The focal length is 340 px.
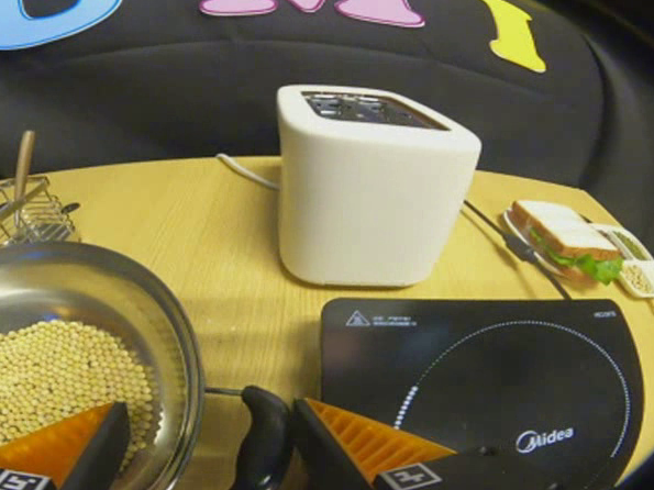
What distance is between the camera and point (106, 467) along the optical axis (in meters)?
0.071

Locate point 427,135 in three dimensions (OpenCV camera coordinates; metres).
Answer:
(0.071, -0.079, 0.190)

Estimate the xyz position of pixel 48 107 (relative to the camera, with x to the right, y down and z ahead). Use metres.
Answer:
(-0.533, -0.388, 0.463)

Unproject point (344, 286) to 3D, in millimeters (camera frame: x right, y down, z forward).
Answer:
(15, 37, 273)

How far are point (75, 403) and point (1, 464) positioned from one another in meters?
0.099

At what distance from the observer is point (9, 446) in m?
0.049

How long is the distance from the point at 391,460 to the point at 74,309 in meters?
0.204

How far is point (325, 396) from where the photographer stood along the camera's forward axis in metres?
0.156

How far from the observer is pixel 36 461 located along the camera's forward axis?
4.8 cm

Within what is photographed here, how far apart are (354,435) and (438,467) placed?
0.142 feet

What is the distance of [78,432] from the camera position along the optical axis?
0.076 m

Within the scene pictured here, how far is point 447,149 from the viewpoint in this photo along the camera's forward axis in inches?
7.57

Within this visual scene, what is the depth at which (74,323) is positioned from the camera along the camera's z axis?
0.522 feet

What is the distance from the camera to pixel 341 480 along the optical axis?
0.269 feet

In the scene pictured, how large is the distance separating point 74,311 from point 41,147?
0.653m

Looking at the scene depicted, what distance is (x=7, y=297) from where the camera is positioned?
14.2 centimetres
